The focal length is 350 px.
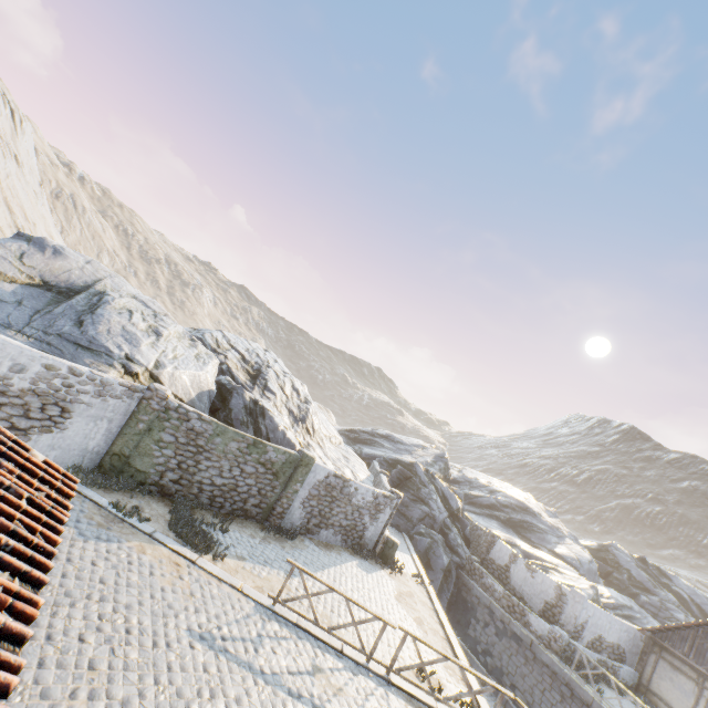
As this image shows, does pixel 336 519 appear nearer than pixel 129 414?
No

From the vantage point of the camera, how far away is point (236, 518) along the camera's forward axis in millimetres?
13469

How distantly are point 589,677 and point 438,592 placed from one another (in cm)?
803

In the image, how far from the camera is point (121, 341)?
12.6 metres

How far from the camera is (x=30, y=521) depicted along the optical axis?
3.32 meters

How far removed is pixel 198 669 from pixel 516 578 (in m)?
21.4

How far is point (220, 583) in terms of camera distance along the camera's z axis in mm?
9383

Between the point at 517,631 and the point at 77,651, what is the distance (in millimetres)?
21325

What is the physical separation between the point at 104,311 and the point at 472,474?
38.7m

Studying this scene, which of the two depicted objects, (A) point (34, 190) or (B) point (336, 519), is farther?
(A) point (34, 190)

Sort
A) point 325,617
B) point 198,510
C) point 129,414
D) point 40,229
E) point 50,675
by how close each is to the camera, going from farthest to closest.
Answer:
point 40,229 > point 198,510 > point 129,414 > point 325,617 > point 50,675

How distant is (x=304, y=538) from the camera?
1509cm

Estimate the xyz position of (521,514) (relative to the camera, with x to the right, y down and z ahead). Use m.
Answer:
(16.22, 15.57, 34.25)

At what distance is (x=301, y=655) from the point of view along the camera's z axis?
846 cm

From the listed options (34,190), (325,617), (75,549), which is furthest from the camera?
(34,190)

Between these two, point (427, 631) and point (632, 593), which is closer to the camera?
point (427, 631)

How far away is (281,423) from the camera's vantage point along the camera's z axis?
17.6 metres

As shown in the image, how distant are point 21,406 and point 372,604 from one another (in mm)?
12598

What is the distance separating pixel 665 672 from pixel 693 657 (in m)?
1.66

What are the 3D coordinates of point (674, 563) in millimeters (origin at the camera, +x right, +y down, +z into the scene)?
(67343, 44081, 74438)

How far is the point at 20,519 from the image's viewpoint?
3262mm

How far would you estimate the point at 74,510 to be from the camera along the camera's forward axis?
29.7 feet

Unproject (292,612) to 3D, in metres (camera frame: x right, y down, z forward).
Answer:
(-1.71, 7.18, 9.84)
